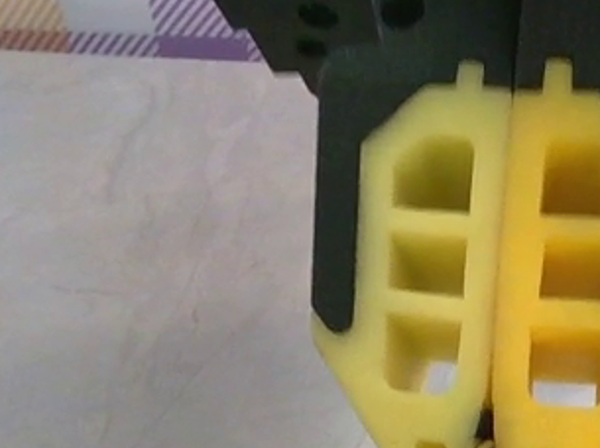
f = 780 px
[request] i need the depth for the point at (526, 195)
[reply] I'd say 0.10 meters.
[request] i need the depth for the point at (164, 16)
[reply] I'd say 0.75 meters.
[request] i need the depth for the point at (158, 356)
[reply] I'd say 0.39 meters.
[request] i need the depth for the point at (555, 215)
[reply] I'd say 0.10 meters.
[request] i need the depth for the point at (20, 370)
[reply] I'd say 0.39 meters.
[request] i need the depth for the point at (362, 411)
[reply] I'd say 0.10 meters.
